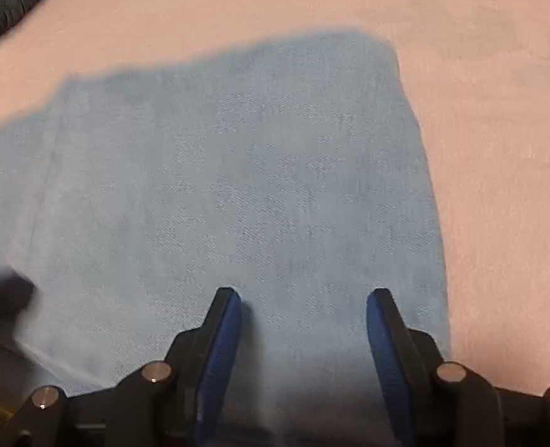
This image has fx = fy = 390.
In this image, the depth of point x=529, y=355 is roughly 10.8cm.
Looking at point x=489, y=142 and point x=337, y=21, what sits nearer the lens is point x=489, y=142.
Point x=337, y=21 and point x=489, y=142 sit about 14.7cm from each other.
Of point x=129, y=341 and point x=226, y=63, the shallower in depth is point x=129, y=341.
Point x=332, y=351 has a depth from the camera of 12.2cm.
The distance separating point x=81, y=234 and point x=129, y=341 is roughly 6.2cm.
